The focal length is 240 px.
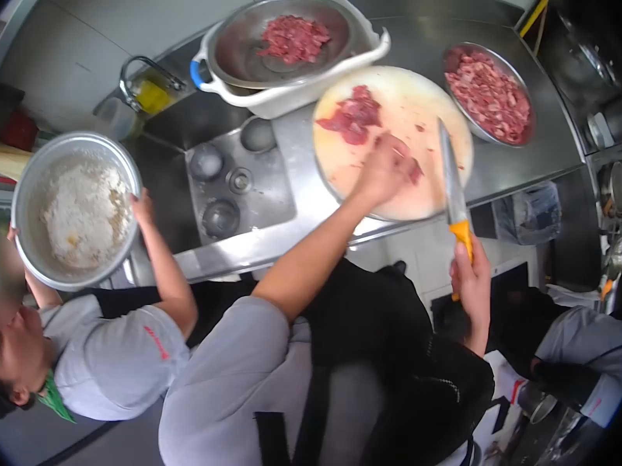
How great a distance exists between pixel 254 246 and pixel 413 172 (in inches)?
16.33

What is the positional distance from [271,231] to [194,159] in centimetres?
67.5

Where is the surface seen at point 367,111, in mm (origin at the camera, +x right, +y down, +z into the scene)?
(124, -260, 457)

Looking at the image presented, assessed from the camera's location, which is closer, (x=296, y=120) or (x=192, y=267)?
(x=296, y=120)

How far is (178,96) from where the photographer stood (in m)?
0.624

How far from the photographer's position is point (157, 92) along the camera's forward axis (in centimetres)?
57.7

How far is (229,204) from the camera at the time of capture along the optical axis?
97.4 centimetres

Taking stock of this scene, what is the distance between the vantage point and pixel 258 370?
0.625 ft

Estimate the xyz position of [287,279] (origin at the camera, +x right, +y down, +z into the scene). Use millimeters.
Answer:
(-33, 67, 337)

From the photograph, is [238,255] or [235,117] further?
[235,117]

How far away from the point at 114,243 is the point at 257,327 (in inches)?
26.03

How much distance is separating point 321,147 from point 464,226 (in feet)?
1.048

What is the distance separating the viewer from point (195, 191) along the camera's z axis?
1.006 m

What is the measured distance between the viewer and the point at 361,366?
8.47 inches

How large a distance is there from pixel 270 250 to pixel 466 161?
0.521m

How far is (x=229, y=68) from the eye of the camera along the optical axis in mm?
458

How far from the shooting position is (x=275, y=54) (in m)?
0.497

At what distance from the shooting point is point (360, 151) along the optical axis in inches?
18.75

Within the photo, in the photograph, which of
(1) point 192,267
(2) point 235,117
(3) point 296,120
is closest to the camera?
(3) point 296,120

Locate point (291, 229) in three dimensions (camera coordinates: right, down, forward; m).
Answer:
(-0.049, -0.009, 0.596)

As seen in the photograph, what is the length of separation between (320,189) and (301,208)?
0.068m

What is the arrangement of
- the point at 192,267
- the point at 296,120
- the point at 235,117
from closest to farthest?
the point at 296,120, the point at 192,267, the point at 235,117
